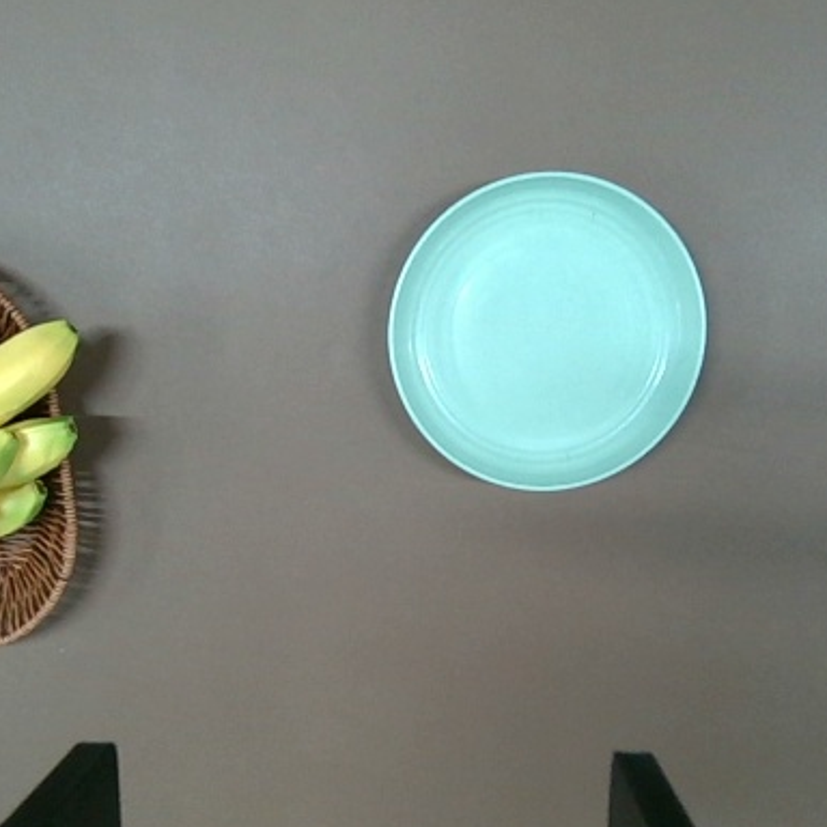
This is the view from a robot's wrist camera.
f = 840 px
1. In this image, is the pale mint plate at (548, 328) narrower than 0.3 m? Yes or no?
Yes
2. How far is the pale mint plate at (548, 328) from where the picture was taken? Answer in m. No need to be exact. Just the number.
0.54
